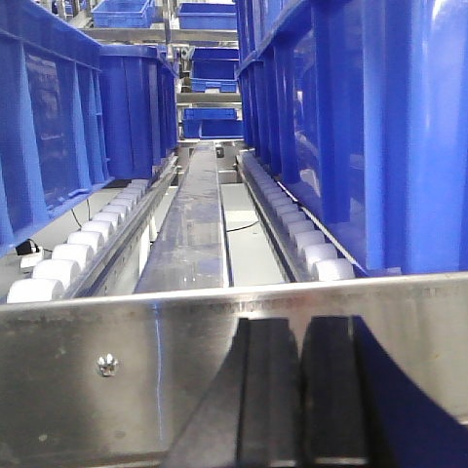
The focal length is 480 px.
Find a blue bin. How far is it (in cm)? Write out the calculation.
Pixel: (132, 67)
Edges: (131, 46), (131, 177)
Apparent size = 177 - 46 = 131 px
True size ≈ 16.7 cm
Depth = focal length * true size / apparent size = 480 * 16.7 / 131 = 61.2 cm
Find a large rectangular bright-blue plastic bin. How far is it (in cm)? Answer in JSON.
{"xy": [45, 160], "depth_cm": 37.8}
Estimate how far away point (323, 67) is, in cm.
31.5
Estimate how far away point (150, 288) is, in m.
0.25
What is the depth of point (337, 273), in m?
0.29
